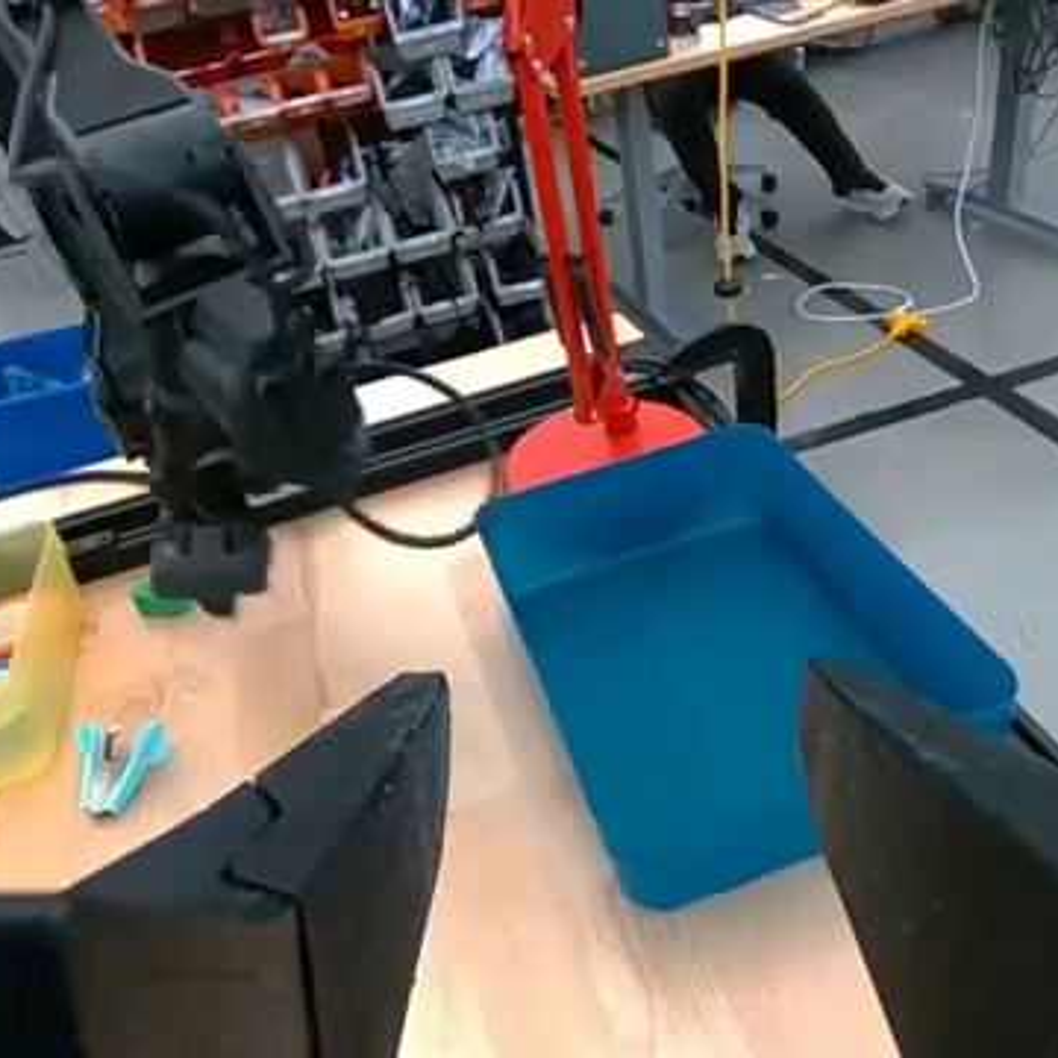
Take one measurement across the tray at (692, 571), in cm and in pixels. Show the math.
Actual span: about 19.7 cm
Edges: (553, 718), (913, 574)
Span in the image = sqrt((913 - 553)^2 + (718 - 574)^2) = 388 px
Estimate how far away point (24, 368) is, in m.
2.49
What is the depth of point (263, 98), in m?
2.18
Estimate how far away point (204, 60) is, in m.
2.15
